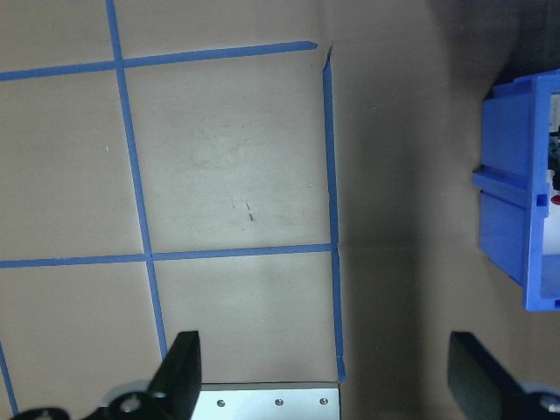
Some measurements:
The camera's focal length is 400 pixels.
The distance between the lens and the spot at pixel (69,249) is 48.4 centimeters.
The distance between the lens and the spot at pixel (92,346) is 51.1 centimeters.
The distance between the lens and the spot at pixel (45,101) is 44.7 centimeters.
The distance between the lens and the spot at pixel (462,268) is 45.3 centimeters.
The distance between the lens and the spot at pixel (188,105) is 43.7 centimeters.
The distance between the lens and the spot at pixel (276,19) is 41.2 centimeters.
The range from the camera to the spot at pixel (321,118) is 43.0 centimeters.
